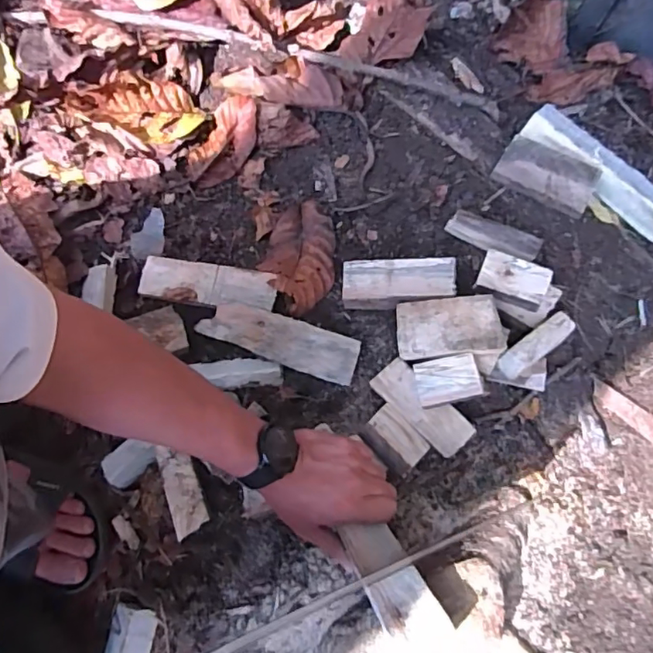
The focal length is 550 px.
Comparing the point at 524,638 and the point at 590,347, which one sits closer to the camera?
the point at 524,638

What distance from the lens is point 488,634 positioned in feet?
1.573

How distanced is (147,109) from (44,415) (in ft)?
1.246

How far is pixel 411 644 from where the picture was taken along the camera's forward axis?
477mm

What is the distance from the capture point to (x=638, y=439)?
59.0 cm

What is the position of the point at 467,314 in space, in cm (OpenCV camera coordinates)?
(13.6, -1.1, 56.5)

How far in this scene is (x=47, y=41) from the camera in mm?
646

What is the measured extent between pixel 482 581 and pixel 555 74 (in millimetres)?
545

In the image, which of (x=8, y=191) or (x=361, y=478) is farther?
(x=8, y=191)

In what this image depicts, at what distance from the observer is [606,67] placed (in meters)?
0.644

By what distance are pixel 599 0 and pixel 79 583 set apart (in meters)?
0.834

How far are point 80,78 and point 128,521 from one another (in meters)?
0.497

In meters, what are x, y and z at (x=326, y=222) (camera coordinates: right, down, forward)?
(-0.005, -0.117, 0.637)

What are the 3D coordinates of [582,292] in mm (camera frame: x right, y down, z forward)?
(273, -36, 627)

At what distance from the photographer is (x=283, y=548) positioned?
55.0 cm

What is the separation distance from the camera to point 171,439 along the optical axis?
1.374ft

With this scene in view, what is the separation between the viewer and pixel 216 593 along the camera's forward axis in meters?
0.539

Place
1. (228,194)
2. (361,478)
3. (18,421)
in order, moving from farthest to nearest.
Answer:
1. (228,194)
2. (18,421)
3. (361,478)

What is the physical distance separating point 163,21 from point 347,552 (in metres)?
0.644

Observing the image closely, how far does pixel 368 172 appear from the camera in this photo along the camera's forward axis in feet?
2.184

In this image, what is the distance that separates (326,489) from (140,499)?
0.205 metres

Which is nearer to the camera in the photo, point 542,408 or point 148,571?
point 148,571

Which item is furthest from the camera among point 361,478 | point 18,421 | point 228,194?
point 228,194
